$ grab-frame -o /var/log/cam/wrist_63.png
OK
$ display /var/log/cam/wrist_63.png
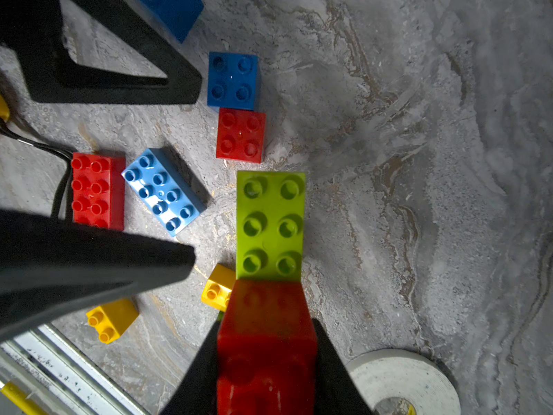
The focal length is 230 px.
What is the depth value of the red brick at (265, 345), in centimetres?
7.4 centimetres
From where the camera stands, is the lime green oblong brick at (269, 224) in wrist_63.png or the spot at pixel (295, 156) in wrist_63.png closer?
The lime green oblong brick at (269, 224) in wrist_63.png
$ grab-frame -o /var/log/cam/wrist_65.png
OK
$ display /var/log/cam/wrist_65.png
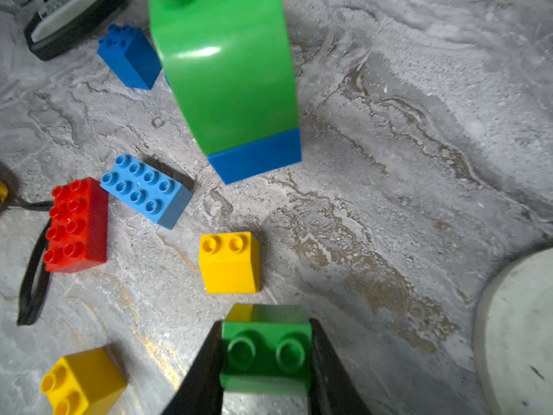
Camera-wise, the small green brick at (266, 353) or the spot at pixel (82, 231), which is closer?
The small green brick at (266, 353)
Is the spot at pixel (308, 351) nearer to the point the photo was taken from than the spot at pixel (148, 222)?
Yes
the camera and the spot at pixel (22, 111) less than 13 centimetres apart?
No
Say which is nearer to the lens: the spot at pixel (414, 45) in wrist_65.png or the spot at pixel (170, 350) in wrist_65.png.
The spot at pixel (170, 350) in wrist_65.png
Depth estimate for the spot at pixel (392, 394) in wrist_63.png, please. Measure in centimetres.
22.7 centimetres
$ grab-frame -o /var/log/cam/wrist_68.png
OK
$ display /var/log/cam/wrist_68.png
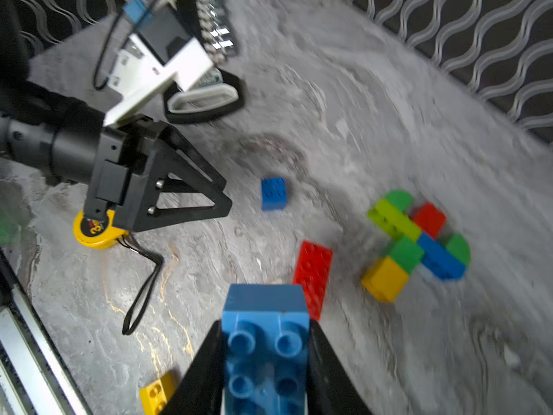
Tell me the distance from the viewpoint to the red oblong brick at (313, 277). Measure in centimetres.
22.3 centimetres
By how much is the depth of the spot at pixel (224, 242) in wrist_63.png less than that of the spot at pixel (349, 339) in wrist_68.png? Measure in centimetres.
8.9 centimetres
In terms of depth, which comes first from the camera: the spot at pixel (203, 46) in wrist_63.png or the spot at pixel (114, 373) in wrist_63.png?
The spot at pixel (203, 46) in wrist_63.png
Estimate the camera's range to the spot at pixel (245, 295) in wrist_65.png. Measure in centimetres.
15.5 centimetres
